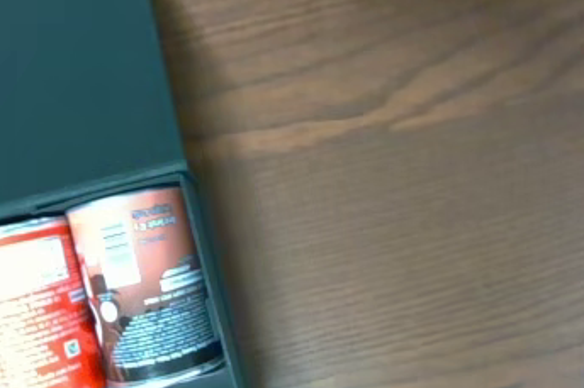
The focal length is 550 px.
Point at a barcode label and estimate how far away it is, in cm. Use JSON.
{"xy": [121, 258], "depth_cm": 27.9}
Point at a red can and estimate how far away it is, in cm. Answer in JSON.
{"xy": [11, 265], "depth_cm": 27.9}
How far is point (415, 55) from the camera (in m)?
0.350
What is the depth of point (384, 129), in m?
0.352
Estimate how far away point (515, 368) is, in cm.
36.1
